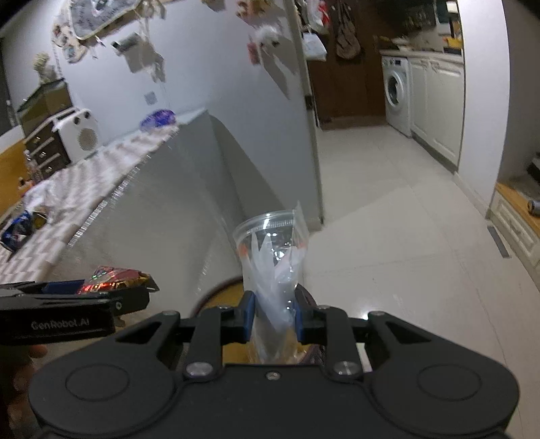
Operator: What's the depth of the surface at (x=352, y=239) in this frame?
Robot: Approximately 124.9 cm.
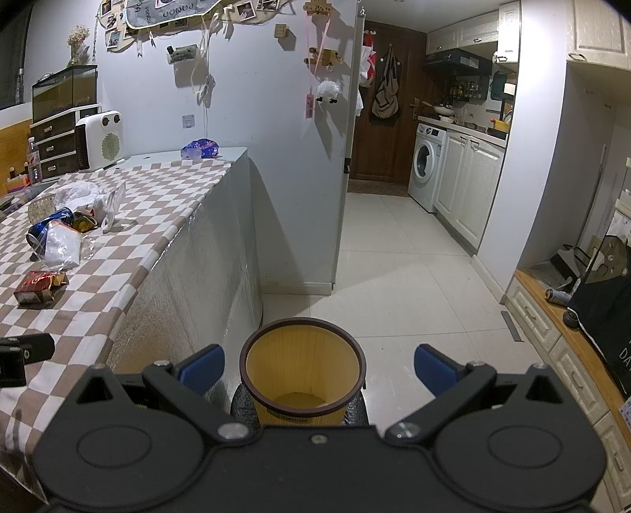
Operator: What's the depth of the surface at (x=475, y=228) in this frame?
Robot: Approximately 191.1 cm.
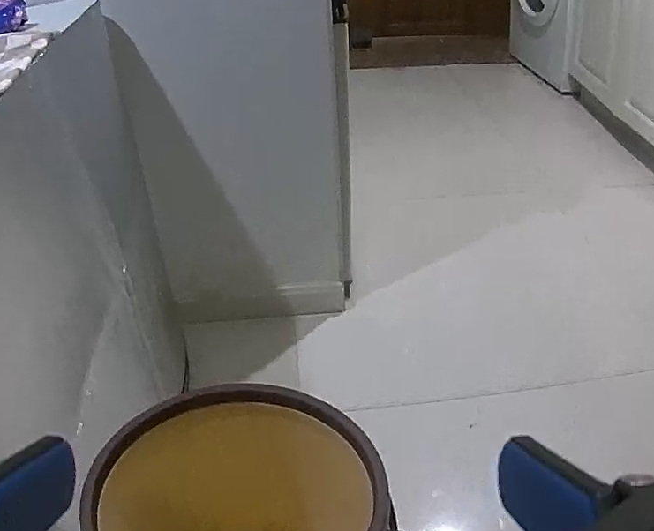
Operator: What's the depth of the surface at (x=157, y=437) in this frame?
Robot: Approximately 56.9 cm.
